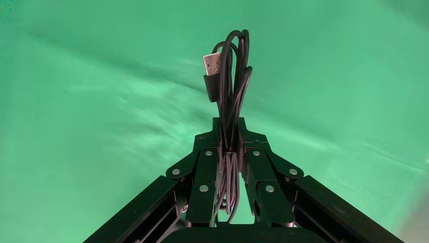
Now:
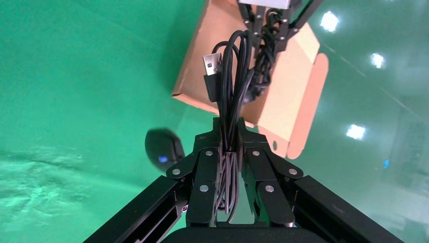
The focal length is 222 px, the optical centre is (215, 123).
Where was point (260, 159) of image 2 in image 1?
on the gripper
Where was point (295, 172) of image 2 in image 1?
on the gripper
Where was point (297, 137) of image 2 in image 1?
out of view
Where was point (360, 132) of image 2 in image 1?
out of view
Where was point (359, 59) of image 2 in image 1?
out of view
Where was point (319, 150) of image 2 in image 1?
out of view
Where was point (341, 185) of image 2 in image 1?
out of view
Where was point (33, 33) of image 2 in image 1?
out of view
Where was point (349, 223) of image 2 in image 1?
on the gripper
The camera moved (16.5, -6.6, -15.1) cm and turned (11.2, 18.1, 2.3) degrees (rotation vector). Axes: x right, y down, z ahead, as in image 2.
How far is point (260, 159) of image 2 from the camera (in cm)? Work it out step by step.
Same point in image 1: it moves with the camera, so can't triangulate
Estimated depth ≈ 10.8 cm
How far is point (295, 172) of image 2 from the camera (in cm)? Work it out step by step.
Same point in image 1: it moves with the camera, so can't triangulate
Estimated depth ≈ 10.0 cm
